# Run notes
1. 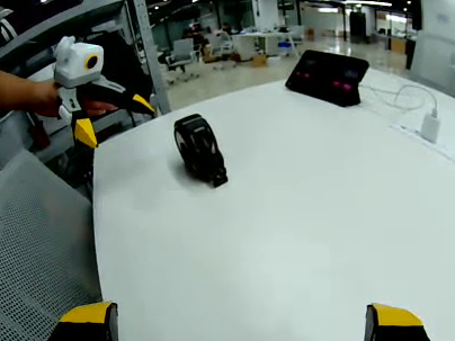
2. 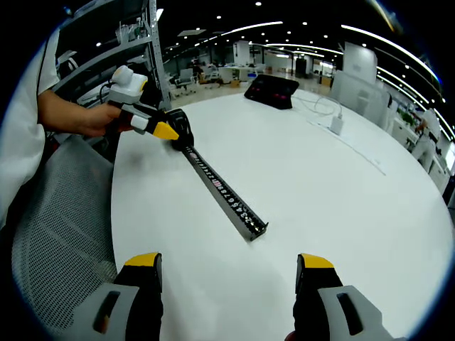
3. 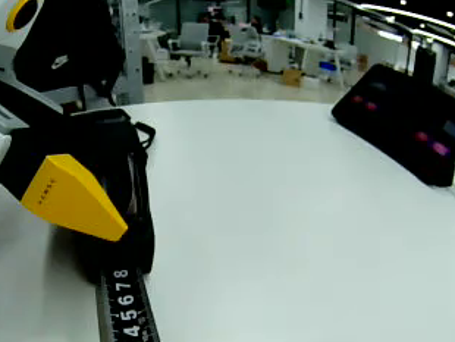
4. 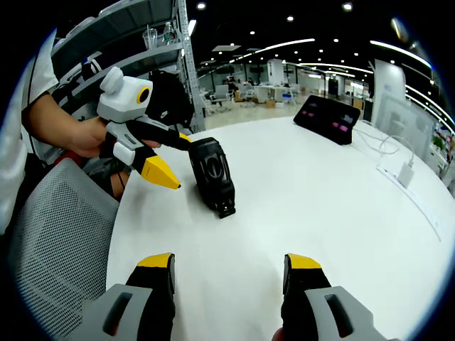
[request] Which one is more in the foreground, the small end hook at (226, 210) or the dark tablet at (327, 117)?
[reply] the small end hook
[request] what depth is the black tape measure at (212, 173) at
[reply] roughly 19.8 cm
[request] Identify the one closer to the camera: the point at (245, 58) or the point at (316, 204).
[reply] the point at (316, 204)
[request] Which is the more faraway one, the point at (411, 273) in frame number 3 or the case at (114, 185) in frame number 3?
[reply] the point at (411, 273) in frame number 3
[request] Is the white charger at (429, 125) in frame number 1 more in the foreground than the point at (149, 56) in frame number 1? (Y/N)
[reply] Y
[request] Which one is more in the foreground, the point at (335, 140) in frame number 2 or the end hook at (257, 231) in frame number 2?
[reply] the end hook at (257, 231) in frame number 2
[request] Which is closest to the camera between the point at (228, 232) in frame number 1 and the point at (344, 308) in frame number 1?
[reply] the point at (344, 308) in frame number 1
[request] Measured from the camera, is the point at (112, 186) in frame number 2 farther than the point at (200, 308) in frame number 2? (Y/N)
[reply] Y
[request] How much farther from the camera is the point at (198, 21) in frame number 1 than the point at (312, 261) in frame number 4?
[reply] 515.0 cm
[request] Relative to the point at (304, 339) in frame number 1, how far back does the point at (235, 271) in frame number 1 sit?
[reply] roughly 6.4 cm
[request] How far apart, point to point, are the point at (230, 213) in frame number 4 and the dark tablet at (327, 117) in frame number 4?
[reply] roughly 44.2 cm
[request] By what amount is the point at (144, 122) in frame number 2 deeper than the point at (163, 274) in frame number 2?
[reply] roughly 8.3 cm
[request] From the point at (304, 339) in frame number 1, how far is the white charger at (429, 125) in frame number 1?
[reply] roughly 45.3 cm
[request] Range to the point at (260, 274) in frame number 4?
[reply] roughly 13.6 cm
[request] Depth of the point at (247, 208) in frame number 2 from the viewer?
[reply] roughly 19.7 cm
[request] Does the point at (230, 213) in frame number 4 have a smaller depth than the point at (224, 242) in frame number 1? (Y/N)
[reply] Y
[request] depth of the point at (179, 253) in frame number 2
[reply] roughly 16.1 cm
